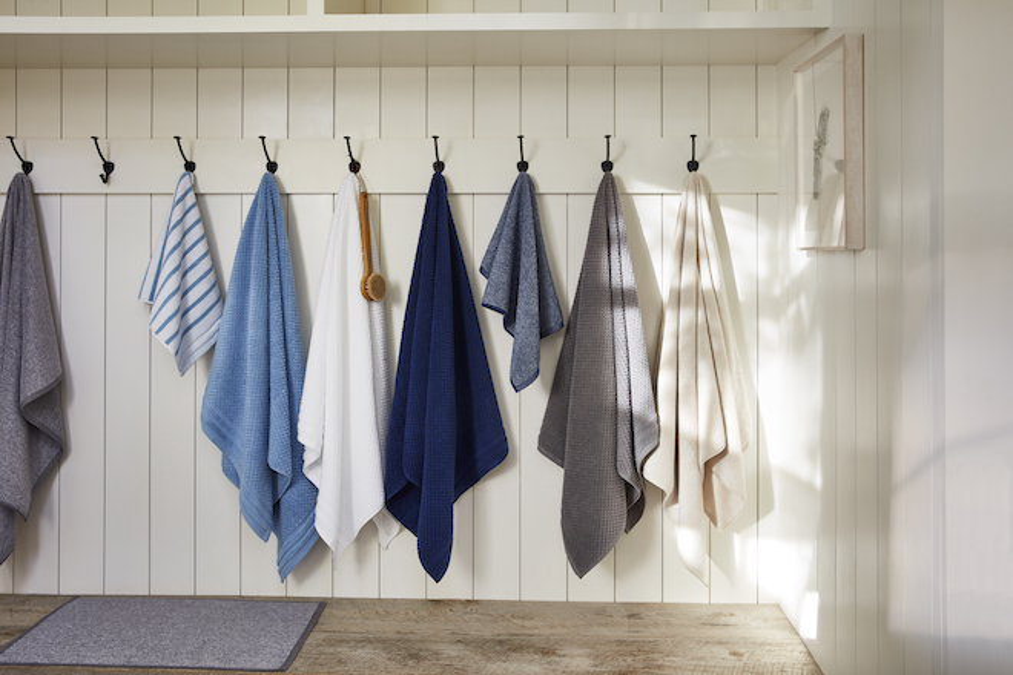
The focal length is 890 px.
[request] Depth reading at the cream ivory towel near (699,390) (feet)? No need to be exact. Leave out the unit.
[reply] 7
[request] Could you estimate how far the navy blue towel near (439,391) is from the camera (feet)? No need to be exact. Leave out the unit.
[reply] 7
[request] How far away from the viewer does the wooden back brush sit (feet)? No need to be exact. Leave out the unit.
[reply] 7
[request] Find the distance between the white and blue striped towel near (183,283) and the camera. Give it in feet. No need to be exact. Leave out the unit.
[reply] 7
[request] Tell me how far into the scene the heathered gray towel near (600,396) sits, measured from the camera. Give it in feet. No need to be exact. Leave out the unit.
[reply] 7
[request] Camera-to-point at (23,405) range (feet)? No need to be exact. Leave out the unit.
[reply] 7
